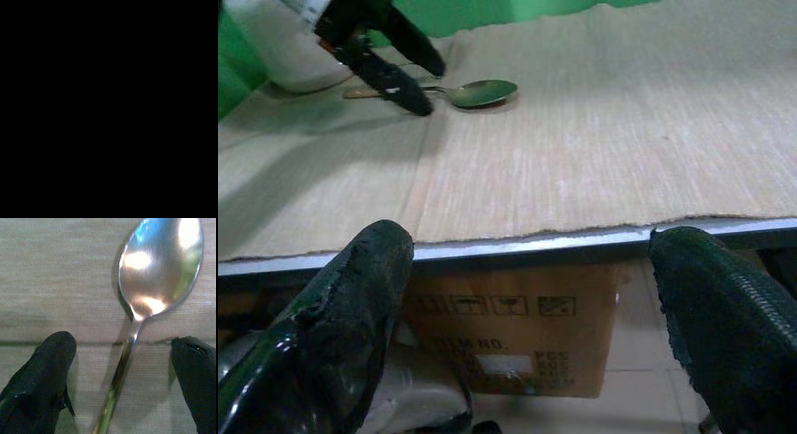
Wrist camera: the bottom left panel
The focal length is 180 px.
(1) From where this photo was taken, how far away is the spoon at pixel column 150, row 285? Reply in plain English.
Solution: The camera is 10.1 cm from the spoon at pixel column 150, row 285.
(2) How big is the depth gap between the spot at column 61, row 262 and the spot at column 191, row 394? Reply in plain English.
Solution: Approximately 3.4 cm.
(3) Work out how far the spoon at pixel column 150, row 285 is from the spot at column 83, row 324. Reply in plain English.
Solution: About 4.5 cm, straight-line.
